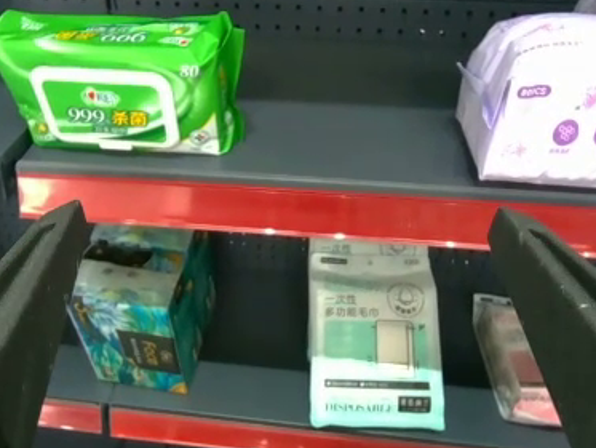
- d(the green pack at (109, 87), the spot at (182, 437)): 19 inches
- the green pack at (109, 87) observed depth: 16 inches
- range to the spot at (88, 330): 24 inches
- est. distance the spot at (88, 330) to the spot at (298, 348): 12 inches
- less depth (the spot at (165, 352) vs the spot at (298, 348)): the spot at (165, 352)
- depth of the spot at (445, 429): 27 inches
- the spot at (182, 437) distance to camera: 27 inches
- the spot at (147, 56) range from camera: 15 inches
